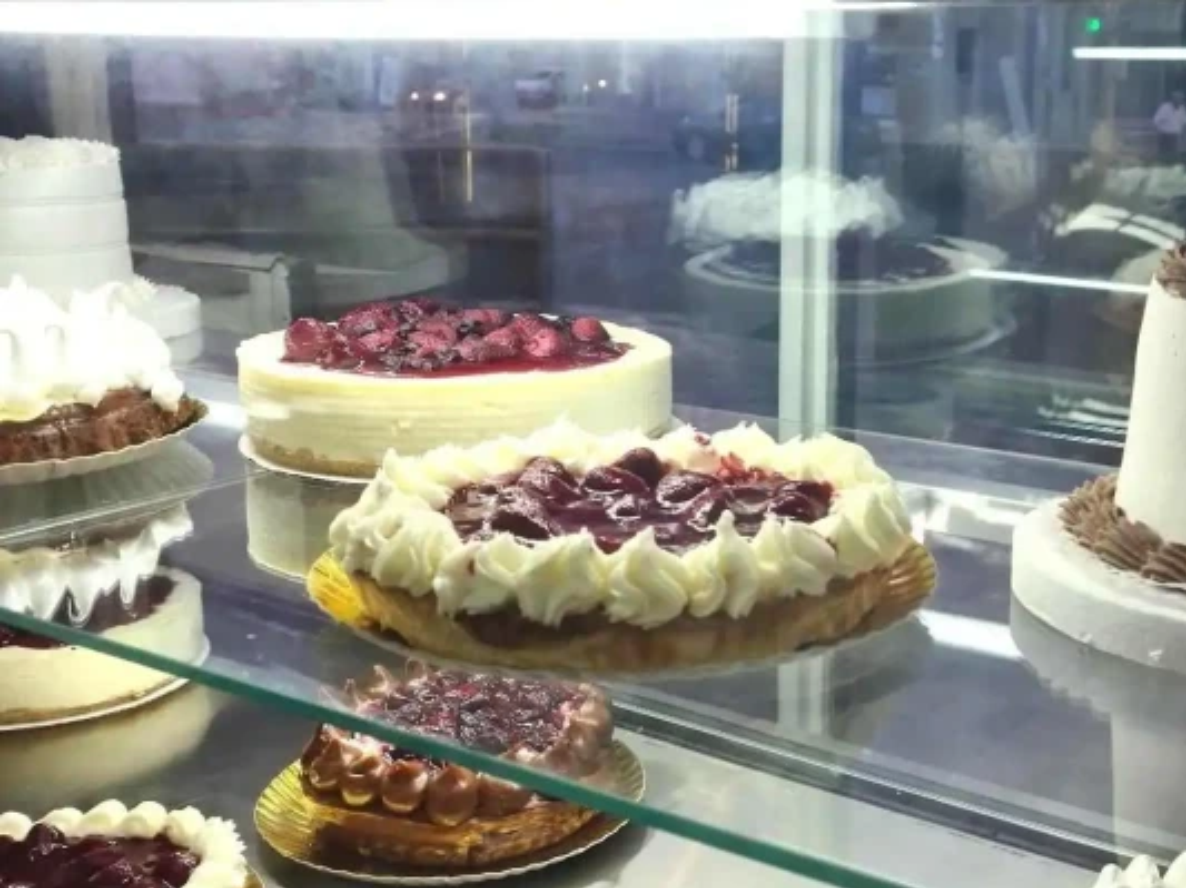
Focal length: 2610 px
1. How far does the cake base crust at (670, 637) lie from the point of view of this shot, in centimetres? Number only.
116.5
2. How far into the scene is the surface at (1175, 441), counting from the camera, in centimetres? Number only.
122.8
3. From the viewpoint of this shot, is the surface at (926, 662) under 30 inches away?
No.
